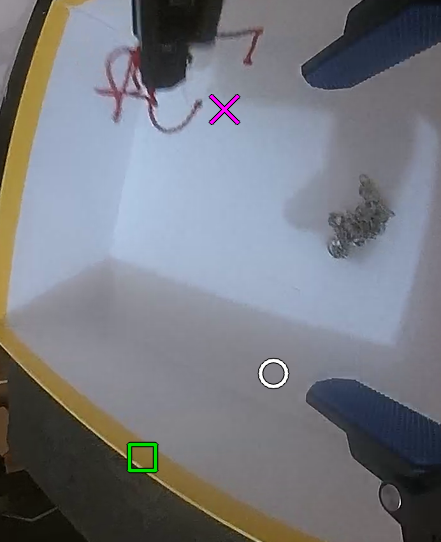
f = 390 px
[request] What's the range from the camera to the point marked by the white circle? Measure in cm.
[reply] 23.5
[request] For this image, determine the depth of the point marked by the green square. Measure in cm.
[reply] 15.9
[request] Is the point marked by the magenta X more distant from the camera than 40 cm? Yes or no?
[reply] no
